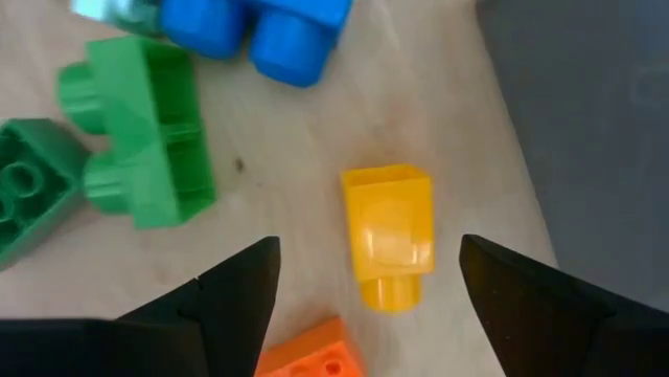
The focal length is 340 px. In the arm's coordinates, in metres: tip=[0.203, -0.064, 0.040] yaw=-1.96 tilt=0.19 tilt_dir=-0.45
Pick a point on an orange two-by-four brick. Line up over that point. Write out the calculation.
Orange two-by-four brick: pixel (319, 355)
Going straight down, the gripper lands at: (365, 237)
Offset right in the image ≈ -0.017 m
Offset up in the image ≈ -0.058 m
Image right, in the arm's axes = (cos(yaw), sin(yaw)) = (cos(-1.96), sin(-1.96)) = (-0.379, -0.925)
Image up, in the arm's axes = (-sin(yaw), cos(yaw)) = (0.925, -0.379)
Move = offset right × image right + offset up × image up = -0.017 × (-0.379, -0.925) + (-0.058) × (0.925, -0.379) = (-0.047, 0.038) m
Target = tip + move = (0.203, -0.064) + (-0.047, 0.038) = (0.156, -0.026) m
Distance to move = √((-0.047)² + 0.038²) = 0.060 m
Already lined up (within 0.02 m)? 0.060 ≥ 0.02, so no
